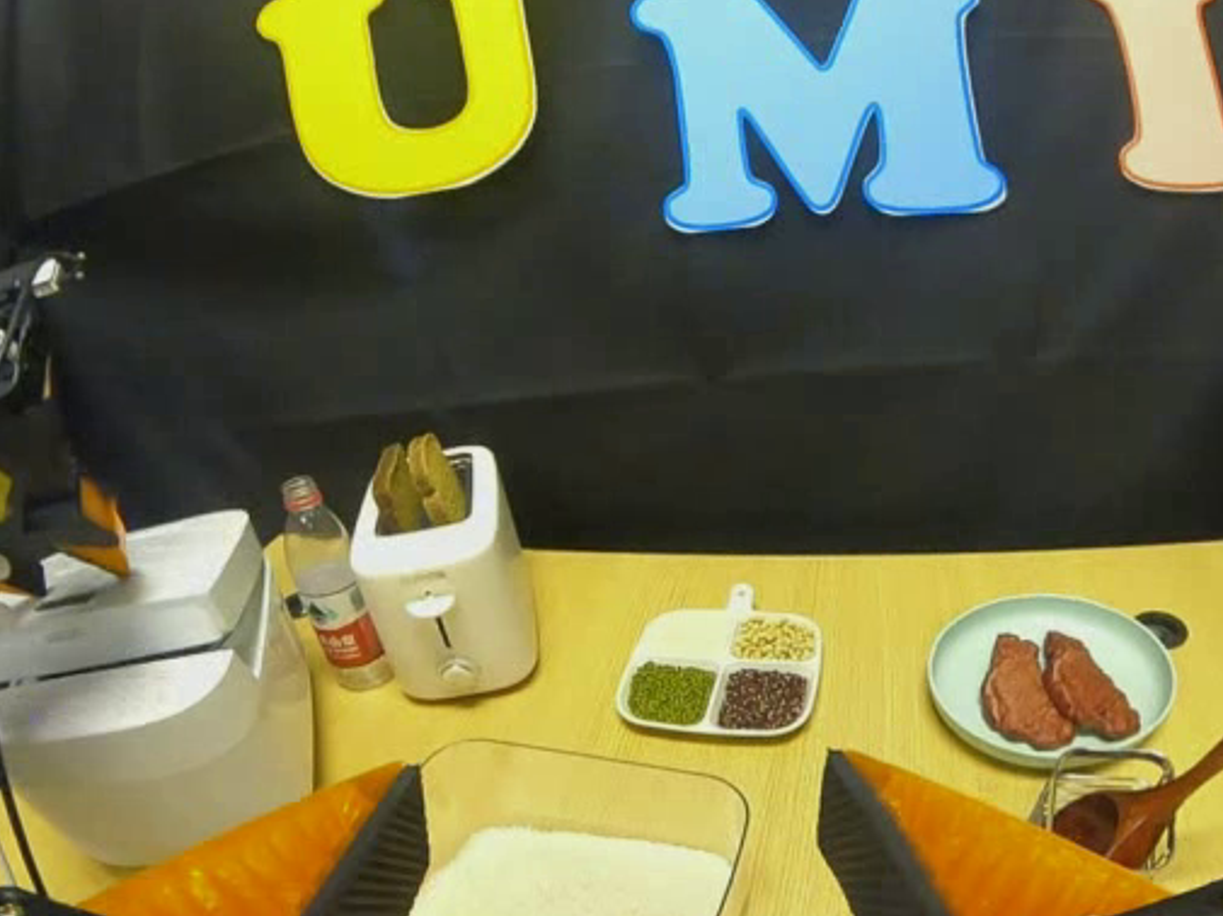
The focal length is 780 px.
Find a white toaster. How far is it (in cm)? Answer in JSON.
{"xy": [444, 575], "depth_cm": 54.0}
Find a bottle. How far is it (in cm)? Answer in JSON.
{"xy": [313, 527], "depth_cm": 56.0}
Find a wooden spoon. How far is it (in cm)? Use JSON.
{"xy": [1110, 825], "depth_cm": 30.0}
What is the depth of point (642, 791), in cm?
44.8
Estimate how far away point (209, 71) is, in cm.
72.2
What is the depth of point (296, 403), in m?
0.873
